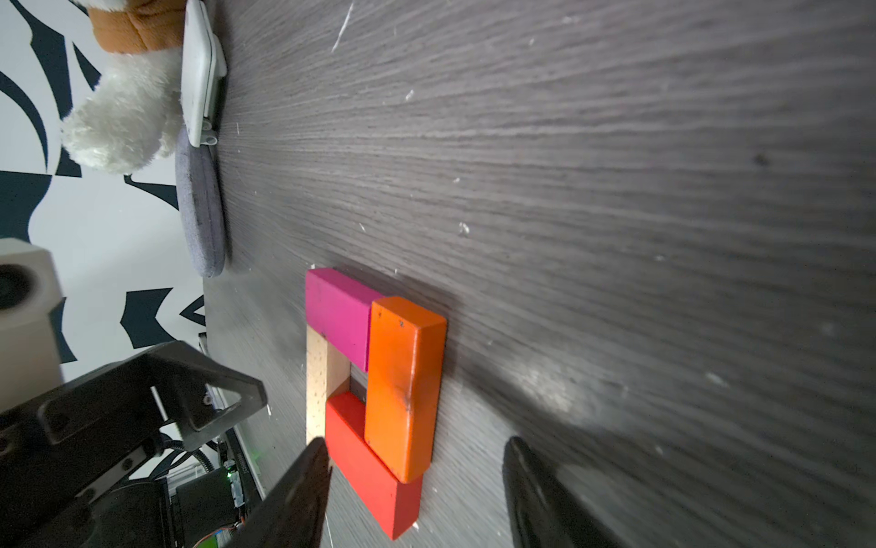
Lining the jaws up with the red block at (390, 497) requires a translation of 0.01 meters left and 0.04 meters down.
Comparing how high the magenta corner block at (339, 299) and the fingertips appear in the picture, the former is higher.
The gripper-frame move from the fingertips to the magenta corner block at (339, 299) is 0.04 meters left, 0.02 meters up and 0.06 meters forward.
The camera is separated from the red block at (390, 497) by 0.12 meters.
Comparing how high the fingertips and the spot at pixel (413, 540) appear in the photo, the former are higher.
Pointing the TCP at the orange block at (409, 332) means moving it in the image up.
